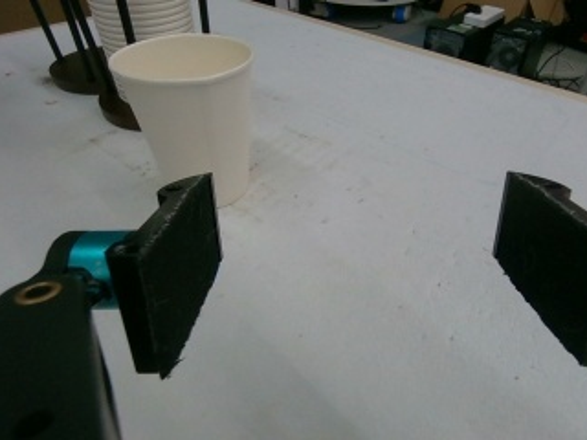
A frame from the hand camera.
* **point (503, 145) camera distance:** 31.6 centimeters.
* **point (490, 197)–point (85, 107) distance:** 35.6 centimeters.
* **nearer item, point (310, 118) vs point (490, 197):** Point (490, 197).
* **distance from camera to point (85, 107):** 37.8 centimeters.
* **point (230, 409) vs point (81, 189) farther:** Point (81, 189).
